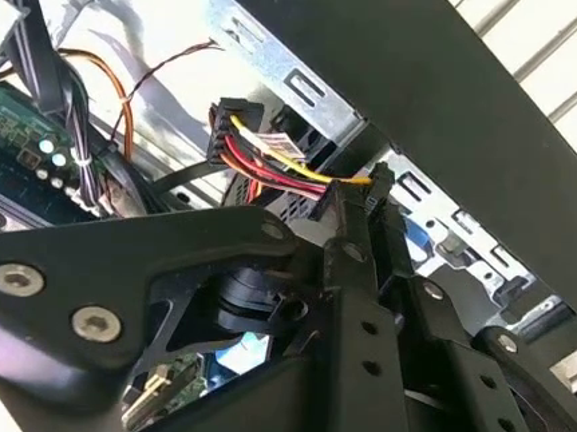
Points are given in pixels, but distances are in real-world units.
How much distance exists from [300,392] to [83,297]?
0.034m

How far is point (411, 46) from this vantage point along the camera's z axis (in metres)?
0.141

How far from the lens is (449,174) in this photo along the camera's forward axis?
0.160m

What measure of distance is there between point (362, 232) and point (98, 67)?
237mm

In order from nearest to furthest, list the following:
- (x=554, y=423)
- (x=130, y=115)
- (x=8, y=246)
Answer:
(x=8, y=246) < (x=554, y=423) < (x=130, y=115)

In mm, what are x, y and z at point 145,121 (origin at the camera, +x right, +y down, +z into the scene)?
(-87, -58, 335)

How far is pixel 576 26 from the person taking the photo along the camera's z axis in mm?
310

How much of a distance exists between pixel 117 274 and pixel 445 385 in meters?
0.059

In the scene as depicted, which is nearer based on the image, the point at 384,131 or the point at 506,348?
the point at 506,348

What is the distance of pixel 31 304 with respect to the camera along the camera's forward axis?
6.9cm

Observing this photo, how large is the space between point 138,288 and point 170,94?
0.264 metres

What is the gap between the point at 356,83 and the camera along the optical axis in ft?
0.479

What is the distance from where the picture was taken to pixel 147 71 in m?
0.318

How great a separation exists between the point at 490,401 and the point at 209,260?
0.176 ft

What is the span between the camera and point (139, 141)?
0.342 meters

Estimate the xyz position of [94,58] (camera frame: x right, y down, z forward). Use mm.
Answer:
(-102, -83, 293)

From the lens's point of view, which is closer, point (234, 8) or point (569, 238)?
point (234, 8)

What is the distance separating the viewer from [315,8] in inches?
5.37

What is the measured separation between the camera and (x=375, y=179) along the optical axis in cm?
16.0

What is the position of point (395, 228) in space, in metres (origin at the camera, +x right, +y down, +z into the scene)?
(0.030, 0.003, 0.148)

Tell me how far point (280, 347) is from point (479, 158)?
88 mm

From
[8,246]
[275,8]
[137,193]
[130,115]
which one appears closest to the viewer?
[8,246]

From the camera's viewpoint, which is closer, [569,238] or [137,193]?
[569,238]
